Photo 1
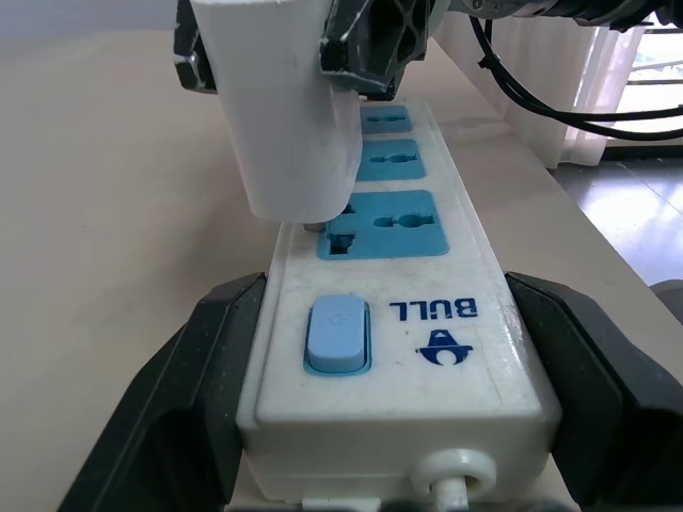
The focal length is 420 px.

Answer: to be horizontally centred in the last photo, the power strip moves left.
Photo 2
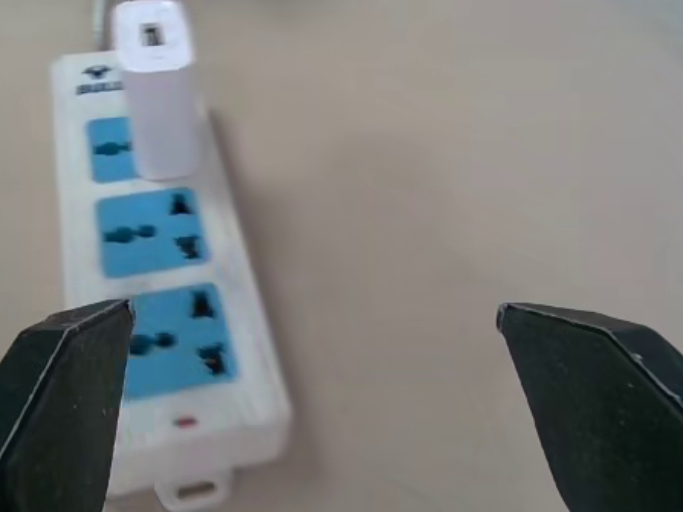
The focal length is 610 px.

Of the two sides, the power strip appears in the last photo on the left.
